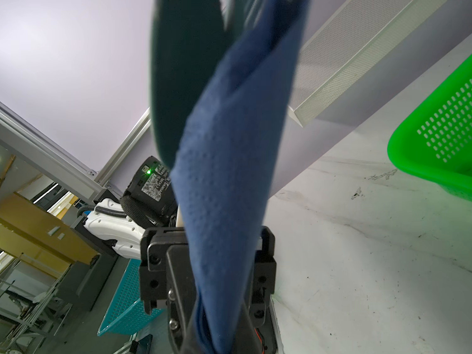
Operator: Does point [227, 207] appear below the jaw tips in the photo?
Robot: no
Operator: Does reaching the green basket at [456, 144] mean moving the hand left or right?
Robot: right
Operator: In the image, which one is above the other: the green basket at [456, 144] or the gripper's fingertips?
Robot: the green basket at [456, 144]
